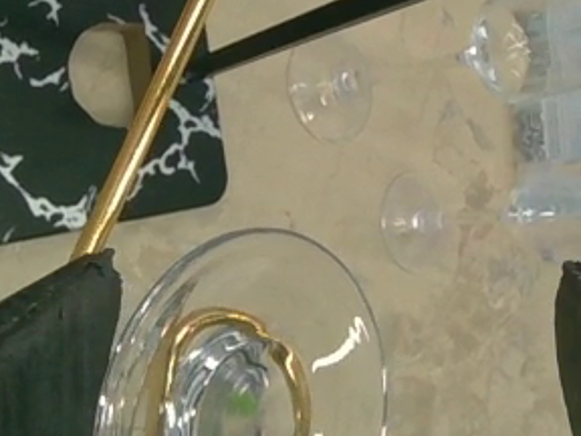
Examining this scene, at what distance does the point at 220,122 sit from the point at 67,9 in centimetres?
10.0

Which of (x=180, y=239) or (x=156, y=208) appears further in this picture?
(x=180, y=239)

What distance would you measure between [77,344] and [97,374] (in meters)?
0.013

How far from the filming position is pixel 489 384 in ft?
2.150

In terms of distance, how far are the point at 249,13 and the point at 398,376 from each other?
0.256 metres

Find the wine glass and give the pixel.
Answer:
(333,358)

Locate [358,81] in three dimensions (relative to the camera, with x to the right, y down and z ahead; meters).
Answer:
(0.045, -0.090, 0.568)

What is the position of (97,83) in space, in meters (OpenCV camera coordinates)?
(-0.091, -0.065, 0.421)

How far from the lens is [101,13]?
417 mm

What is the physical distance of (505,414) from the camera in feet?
2.191

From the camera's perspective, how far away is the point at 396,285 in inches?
23.09

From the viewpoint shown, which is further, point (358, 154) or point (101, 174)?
point (358, 154)

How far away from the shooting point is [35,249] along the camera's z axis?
0.412 meters

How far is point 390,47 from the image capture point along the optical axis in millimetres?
597

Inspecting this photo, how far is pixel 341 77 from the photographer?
1.827 ft

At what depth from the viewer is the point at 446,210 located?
24.84 inches
